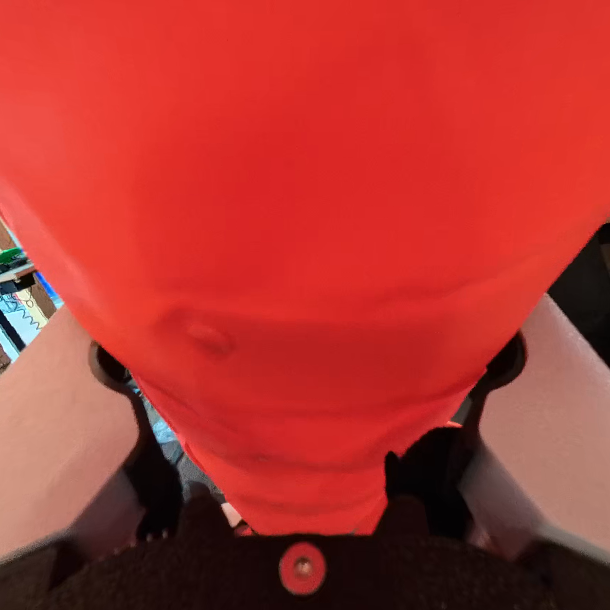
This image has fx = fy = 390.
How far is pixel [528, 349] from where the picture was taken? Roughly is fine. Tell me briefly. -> Somewhere near 4 in.
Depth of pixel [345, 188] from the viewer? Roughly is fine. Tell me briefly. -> About 2 in.
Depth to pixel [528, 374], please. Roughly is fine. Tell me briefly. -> 3 in from the camera.
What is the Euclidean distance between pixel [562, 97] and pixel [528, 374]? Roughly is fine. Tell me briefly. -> Roughly 2 in.
